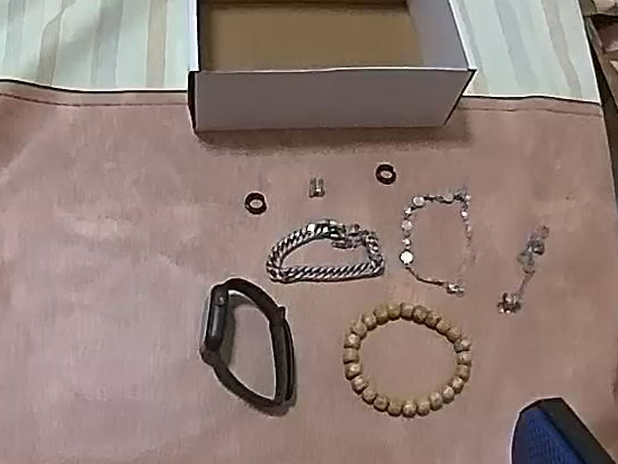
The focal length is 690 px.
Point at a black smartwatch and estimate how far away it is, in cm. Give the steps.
Pixel: (216, 329)
Opposite edges: (247, 279), (247, 402)
Apparent size = 402 - 279 = 123 px
Physical size ≈ 7.3 cm
Depth = focal length · physical size / apparent size = 690 · 7.3 / 123 = 41.0 cm
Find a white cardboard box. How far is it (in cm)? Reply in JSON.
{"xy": [310, 28], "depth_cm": 50.7}
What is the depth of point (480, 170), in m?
0.462
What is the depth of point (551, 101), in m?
0.491
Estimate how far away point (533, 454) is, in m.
0.102
